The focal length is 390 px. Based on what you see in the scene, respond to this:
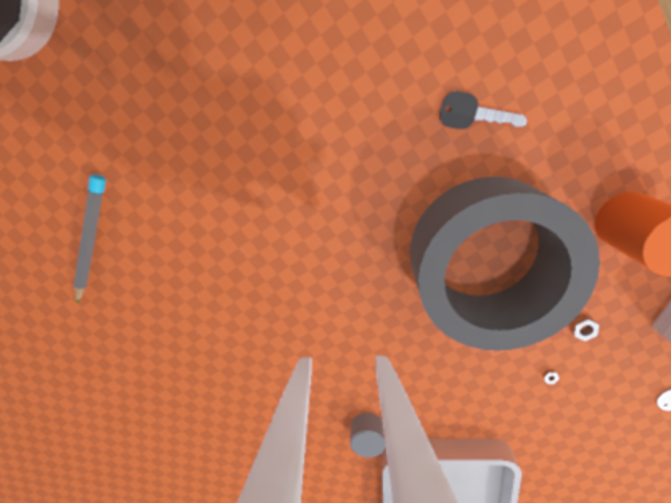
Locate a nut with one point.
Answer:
[581, 323]

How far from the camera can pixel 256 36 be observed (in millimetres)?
243

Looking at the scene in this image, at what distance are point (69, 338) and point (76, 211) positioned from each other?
121mm

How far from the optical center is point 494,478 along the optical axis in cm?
36.8

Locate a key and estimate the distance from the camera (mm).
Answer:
(472,113), 249 mm

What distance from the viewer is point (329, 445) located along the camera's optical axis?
1.212ft

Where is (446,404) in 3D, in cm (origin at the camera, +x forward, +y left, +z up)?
(34.2, -9.7, -13.5)

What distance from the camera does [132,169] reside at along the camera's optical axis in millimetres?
280

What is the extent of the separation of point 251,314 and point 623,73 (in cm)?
30.3

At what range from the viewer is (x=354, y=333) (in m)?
0.321

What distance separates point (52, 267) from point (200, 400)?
0.169 meters

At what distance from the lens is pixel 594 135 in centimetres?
25.4

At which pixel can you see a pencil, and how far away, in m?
(89, 233), 0.290 m

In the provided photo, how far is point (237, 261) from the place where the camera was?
302 millimetres

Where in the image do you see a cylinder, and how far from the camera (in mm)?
(367, 434), 331 mm

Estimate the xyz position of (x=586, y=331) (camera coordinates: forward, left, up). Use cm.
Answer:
(30.3, -19.4, -6.3)

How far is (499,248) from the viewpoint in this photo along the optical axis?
0.938 feet
